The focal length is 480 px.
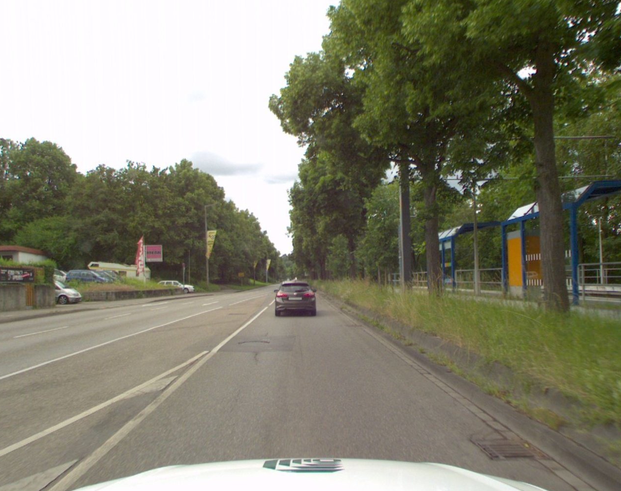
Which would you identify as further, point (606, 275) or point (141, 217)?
point (141, 217)

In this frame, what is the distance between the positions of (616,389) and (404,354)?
5.71m

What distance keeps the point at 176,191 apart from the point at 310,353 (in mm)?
56750

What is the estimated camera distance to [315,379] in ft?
23.6

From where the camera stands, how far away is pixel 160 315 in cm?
2103

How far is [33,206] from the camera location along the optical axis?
2364 inches

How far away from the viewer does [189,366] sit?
26.9ft

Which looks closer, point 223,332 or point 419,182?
point 223,332

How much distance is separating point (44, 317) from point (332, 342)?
14734 mm

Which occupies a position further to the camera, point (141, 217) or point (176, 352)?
point (141, 217)

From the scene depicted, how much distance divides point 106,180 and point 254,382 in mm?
59584

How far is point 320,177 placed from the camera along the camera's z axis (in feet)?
102

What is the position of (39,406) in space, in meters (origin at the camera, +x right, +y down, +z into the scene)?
(-3.35, 1.96, 5.67)

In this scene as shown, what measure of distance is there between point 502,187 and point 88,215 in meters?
59.8

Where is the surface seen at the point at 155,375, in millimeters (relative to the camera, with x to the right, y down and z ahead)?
(-2485, 2048, 7443)

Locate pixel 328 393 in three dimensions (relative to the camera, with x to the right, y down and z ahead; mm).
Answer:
(230, 1959, 6324)

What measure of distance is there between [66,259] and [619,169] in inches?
2187

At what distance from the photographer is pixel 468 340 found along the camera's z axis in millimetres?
7521

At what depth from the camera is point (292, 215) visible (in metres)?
41.0

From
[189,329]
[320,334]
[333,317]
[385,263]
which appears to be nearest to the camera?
[320,334]

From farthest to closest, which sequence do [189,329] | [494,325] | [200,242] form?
1. [200,242]
2. [189,329]
3. [494,325]

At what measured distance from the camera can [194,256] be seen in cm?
6130

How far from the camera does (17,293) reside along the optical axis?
2279 centimetres
